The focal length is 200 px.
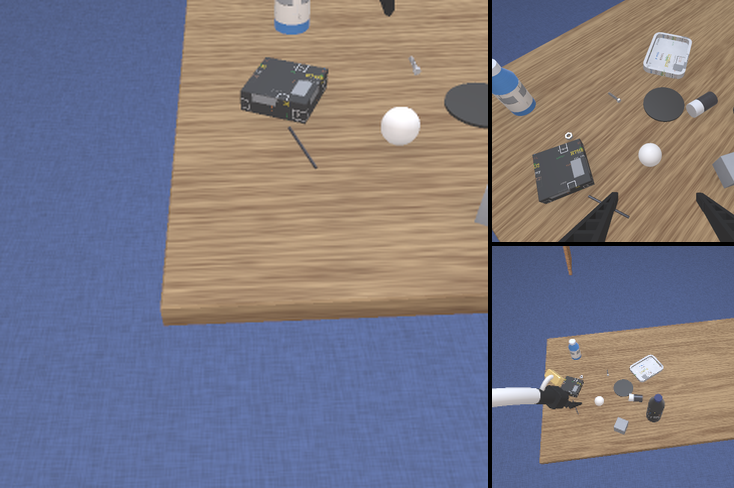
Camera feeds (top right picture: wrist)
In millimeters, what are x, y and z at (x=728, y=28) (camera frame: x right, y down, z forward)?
(346, -279, 538)

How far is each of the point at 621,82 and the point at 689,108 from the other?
17.5 cm

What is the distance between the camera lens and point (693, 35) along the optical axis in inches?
21.14

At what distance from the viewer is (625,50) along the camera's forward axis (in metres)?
0.529

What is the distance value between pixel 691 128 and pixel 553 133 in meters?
0.286

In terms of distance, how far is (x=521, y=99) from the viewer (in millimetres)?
420

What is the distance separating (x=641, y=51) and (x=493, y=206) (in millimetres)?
458

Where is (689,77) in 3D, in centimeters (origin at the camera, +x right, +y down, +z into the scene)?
(19.0, -10.8, 45.9)

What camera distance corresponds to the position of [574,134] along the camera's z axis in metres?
0.417

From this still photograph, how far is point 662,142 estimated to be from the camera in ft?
1.253

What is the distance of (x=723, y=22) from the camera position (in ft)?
1.815

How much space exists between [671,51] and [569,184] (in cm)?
40.6

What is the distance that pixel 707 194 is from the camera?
1.057 ft

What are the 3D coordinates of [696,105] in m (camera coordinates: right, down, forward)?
(0.170, -0.033, 0.379)

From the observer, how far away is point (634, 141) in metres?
0.391

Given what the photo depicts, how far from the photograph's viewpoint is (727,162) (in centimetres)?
30.0
